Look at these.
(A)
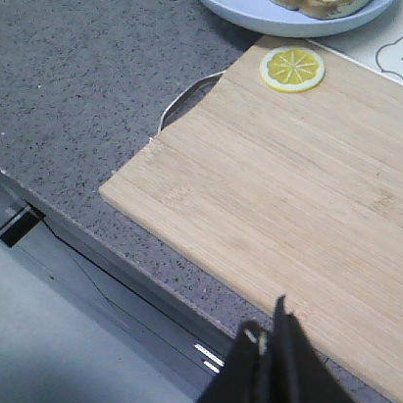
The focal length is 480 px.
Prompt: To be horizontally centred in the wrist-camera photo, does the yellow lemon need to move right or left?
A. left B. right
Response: A

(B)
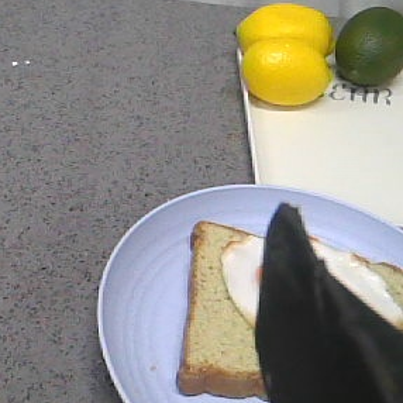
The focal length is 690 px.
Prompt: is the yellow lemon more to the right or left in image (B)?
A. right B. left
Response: A

